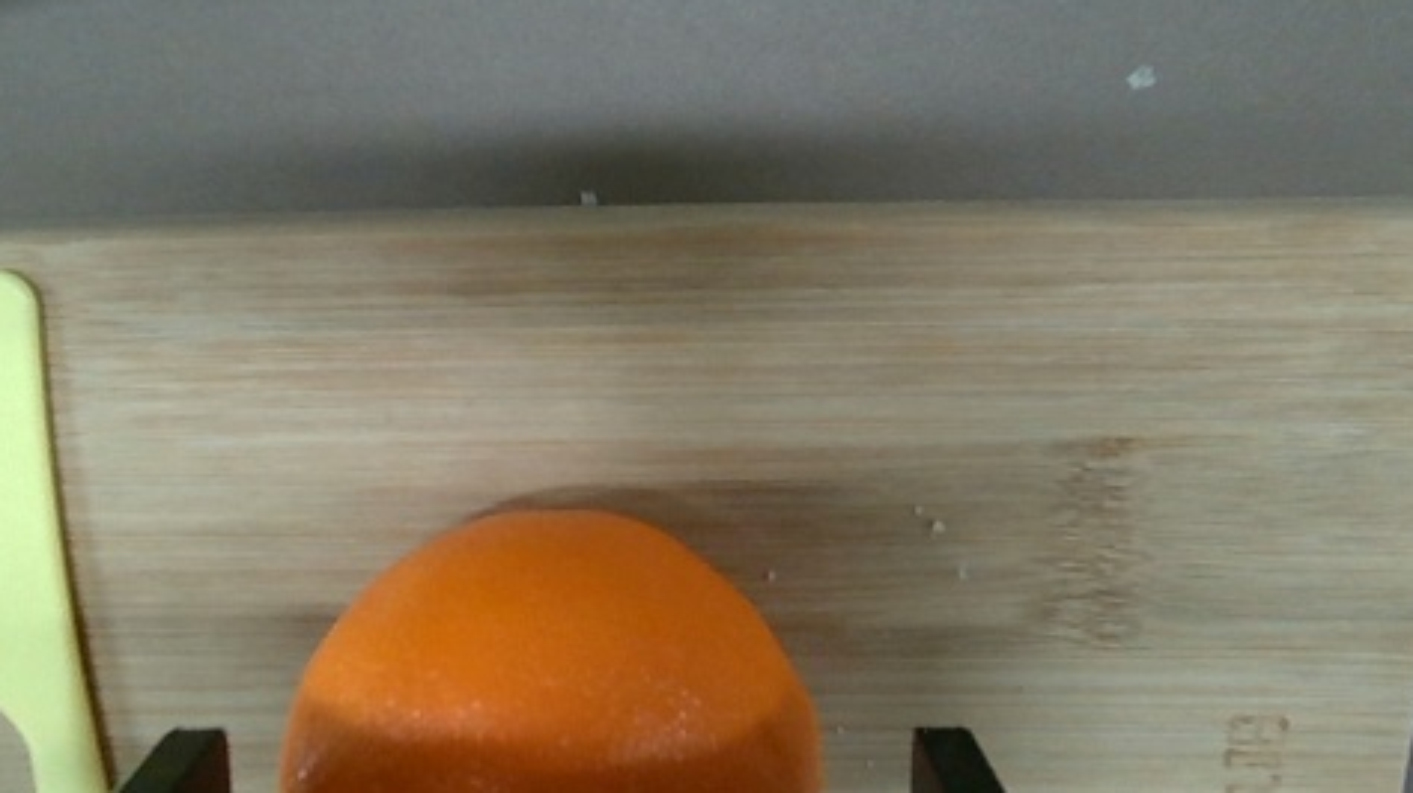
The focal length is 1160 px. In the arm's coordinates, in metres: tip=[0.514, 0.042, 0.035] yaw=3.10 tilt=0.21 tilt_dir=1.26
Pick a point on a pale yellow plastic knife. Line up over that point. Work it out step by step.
Pale yellow plastic knife: at (13, 544)
Spot straight below the gripper: (575, 753)
Gap right in the image ≈ -0.095 m
Gap up in the image ≈ 0.019 m
Image right, in the arm's axes = (cos(yaw), sin(yaw)) = (cos(3.10), sin(3.10)) = (-0.999, 0.042)
Image up, in the arm's axes = (-sin(yaw), cos(yaw)) = (-0.042, -0.999)
Move = gap right × image right + gap up × image up = -0.095 × (-0.999, 0.042) + 0.019 × (-0.042, -0.999) = (0.094, -0.023) m
New position = tip + move = (0.514, 0.042) + (0.094, -0.023) = (0.608, 0.019) m
Length of the move = √(0.094² + (-0.023)²) = 0.097 m
Lined up before moving (within 0.02 m)? 0.097 ≥ 0.02, so no
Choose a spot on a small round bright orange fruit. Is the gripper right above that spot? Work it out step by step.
Small round bright orange fruit: at (547, 749)
Spot straight below the gripper: (575, 753)
Gap right in the image ≈ -0.001 m
Gap up in the image ≈ 0.015 m
Image right, in the arm's axes = (cos(yaw), sin(yaw)) = (cos(3.10), sin(3.10)) = (-0.999, 0.042)
Image up, in the arm's axes = (-sin(yaw), cos(yaw)) = (-0.042, -0.999)
Move = gap right × image right + gap up × image up = -0.001 × (-0.999, 0.042) + 0.015 × (-0.042, -0.999) = (0.000, -0.015) m
New position = tip + move = (0.514, 0.042) + (0.000, -0.015) = (0.514, 0.027) m
Length of the move = √(0.000² + (-0.015)²) = 0.015 m
Lined up (within 0.02 m)? 0.015 < 0.02, so yes
